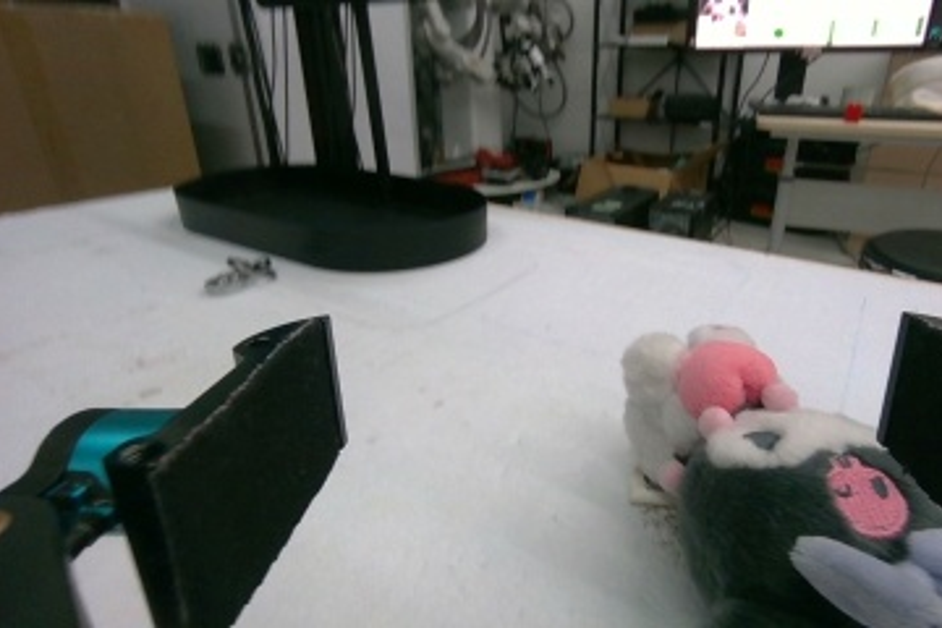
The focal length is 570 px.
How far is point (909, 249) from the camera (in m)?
1.023
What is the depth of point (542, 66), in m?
2.920
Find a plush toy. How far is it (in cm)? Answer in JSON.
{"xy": [705, 375], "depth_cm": 16.5}
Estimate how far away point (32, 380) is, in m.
0.255
